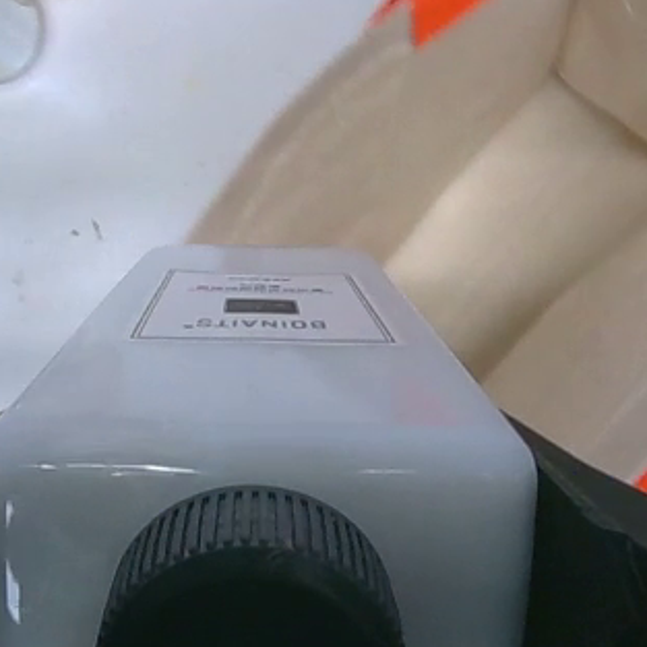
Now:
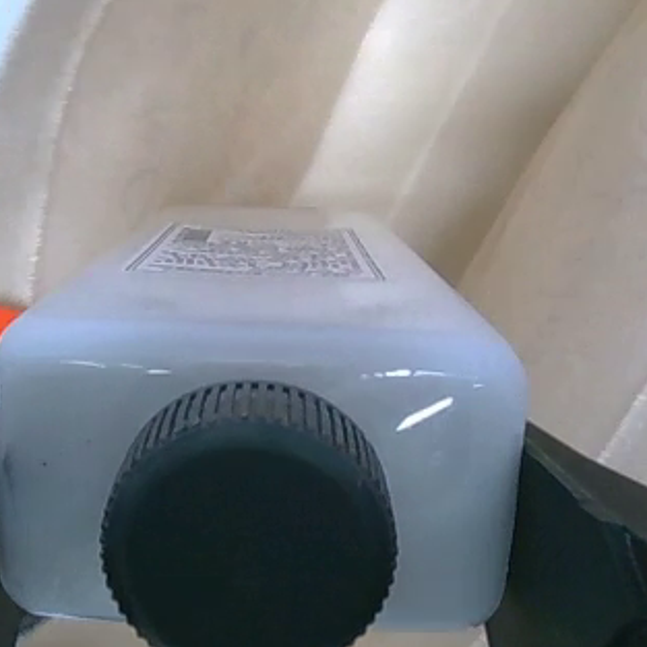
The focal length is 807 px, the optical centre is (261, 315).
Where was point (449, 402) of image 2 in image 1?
moved
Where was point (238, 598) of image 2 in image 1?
moved
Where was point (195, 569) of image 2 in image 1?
moved
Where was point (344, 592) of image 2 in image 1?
on the gripper
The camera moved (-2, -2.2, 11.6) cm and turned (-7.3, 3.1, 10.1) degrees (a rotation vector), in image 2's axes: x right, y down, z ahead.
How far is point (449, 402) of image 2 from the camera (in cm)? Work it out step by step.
Match in image 1: it moved, so can't triangulate
Estimated depth ≈ 10.1 cm
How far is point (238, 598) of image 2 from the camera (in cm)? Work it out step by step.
Match in image 1: it moved, so can't triangulate
Estimated depth ≈ 9.0 cm
